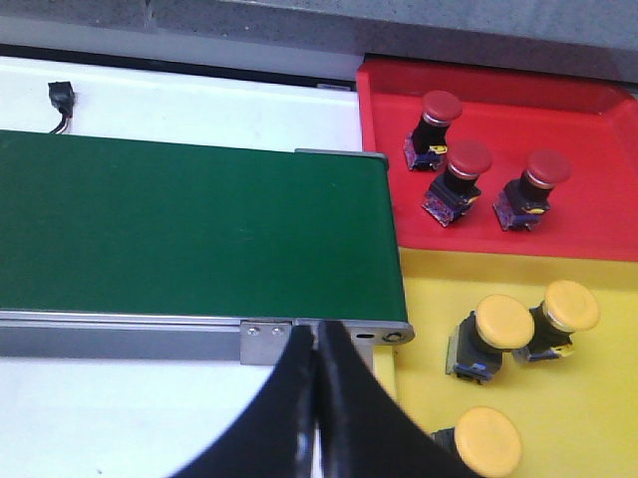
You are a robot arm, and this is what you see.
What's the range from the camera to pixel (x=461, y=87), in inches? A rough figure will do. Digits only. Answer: 22
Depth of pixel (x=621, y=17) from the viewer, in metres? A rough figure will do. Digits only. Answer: 0.53
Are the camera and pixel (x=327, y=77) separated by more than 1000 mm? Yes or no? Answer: no
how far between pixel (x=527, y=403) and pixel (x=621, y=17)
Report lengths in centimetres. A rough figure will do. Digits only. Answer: 43
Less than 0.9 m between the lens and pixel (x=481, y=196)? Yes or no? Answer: yes
